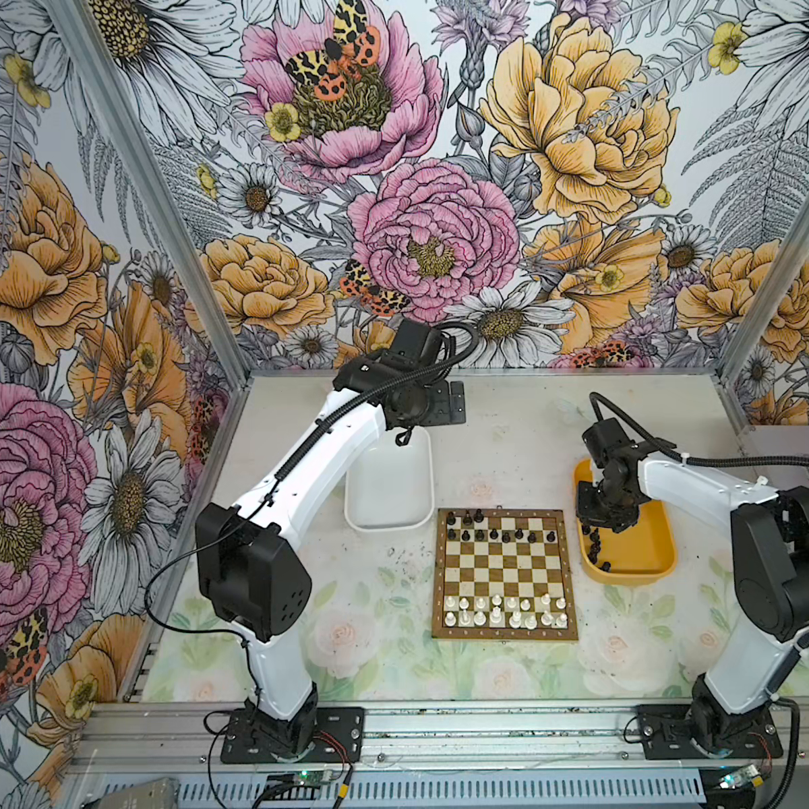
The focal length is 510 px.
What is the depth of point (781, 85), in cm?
82.7
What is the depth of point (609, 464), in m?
0.737
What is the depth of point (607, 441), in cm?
79.1
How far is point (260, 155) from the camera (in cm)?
90.0
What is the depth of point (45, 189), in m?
0.698
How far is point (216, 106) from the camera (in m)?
0.842
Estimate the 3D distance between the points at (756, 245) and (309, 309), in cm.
95.7
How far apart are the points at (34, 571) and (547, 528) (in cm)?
77.7
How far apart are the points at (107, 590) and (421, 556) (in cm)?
50.4
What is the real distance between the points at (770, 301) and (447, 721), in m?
1.048
